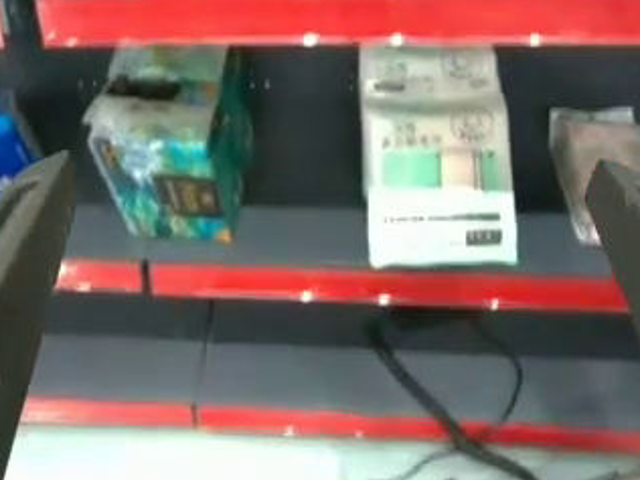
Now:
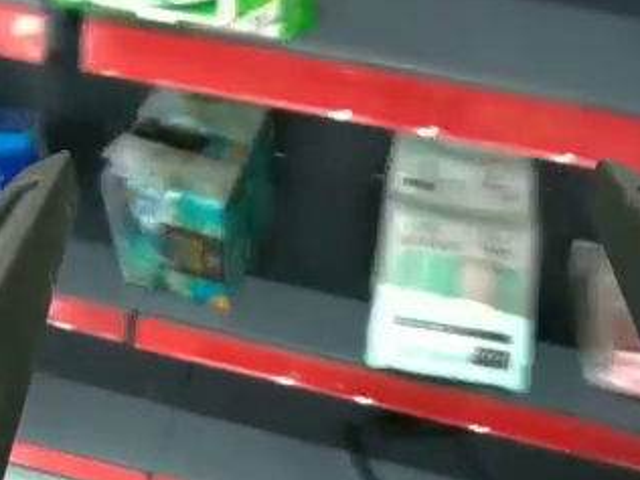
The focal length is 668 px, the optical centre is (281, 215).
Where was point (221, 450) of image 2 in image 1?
[255, 371]
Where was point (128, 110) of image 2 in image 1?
[98, 74]
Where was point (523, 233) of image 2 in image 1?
[496, 114]
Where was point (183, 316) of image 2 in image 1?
[192, 257]
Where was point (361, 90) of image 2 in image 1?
[316, 12]
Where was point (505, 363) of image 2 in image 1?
[497, 239]
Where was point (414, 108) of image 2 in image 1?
[371, 19]
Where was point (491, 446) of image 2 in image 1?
[501, 318]
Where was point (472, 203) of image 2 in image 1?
[443, 95]
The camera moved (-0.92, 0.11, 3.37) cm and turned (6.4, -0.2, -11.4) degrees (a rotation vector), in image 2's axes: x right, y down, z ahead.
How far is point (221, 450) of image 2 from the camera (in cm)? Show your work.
Same point in image 1: (255, 371)
Lens distortion: small
Without the rotation = (255, 371) rotated by (-6.4, 0.2, 11.4) degrees = (218, 443)
Shift in y = 443 - 450 = -7 px, too small to triangulate
Estimated depth ~ 106.0 cm
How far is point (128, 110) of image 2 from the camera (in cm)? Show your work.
Same point in image 1: (98, 74)
Lens distortion: small
Without the rotation = (98, 74) rotated by (-6.4, 0.2, 11.4) degrees = (128, 118)
Shift in y = 118 - 110 = 8 px, too small to triangulate
Estimated depth ~ 92.9 cm
